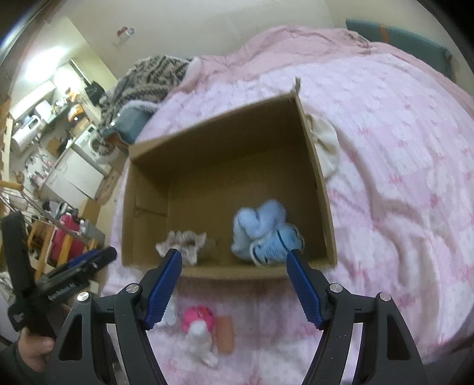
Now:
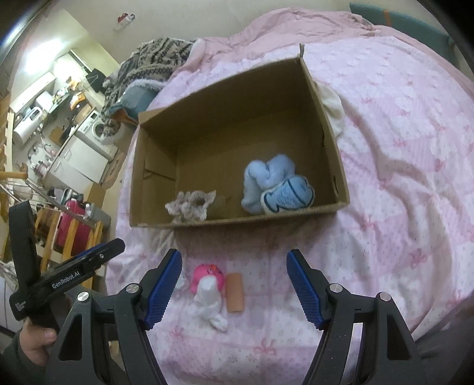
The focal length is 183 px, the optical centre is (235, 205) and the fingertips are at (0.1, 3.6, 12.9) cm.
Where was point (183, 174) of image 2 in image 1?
[174, 210]
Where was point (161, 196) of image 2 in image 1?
[151, 236]
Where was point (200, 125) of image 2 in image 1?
[191, 161]
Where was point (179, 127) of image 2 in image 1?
[170, 163]
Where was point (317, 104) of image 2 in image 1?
[310, 148]
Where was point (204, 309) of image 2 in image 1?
[196, 347]
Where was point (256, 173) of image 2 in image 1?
[245, 222]
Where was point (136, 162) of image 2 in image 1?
[127, 198]
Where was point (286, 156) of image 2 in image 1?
[277, 201]
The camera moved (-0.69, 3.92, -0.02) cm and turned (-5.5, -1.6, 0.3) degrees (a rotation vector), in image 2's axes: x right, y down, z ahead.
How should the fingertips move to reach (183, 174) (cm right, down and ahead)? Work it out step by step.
In image 1: (174, 210)
Lens distortion: too large to triangulate
Depth by eye ≈ 34.4 cm
Right of the camera ≈ -10.3 cm
Down from the camera ≈ -6.1 cm
From the fingertips = (right, down, depth) - fingertips = (-10.3, -6.1, 34.4) - (0.1, 3.6, 12.9) = (-10.4, -9.7, 21.5) cm
Between the fingers? no
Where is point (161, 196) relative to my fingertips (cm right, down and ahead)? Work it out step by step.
In image 1: (151, 236)
Lens distortion: too large to triangulate
Depth by eye ≈ 31.1 cm
Right of the camera ≈ -13.5 cm
Down from the camera ≈ -1.6 cm
From the fingertips = (right, down, depth) - fingertips = (-13.5, -1.6, 31.1) - (0.1, 3.6, 12.9) = (-13.6, -5.2, 18.2) cm
Between the fingers? no
